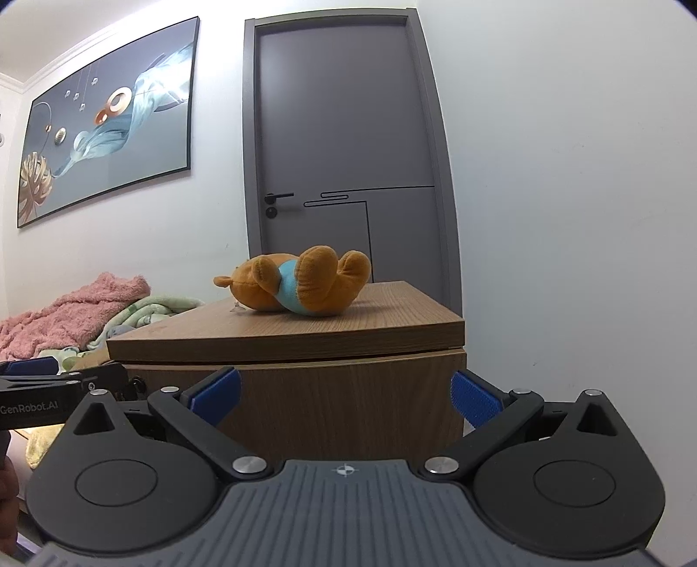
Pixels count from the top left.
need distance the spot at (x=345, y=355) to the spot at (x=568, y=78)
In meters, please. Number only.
0.738

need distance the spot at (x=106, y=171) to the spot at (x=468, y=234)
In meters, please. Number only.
1.833

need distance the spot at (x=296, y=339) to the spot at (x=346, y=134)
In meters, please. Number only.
1.363

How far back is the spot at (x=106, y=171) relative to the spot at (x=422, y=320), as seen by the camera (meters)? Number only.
0.986

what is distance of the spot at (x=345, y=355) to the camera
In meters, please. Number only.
0.298

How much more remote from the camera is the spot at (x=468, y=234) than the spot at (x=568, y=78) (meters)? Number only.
0.803

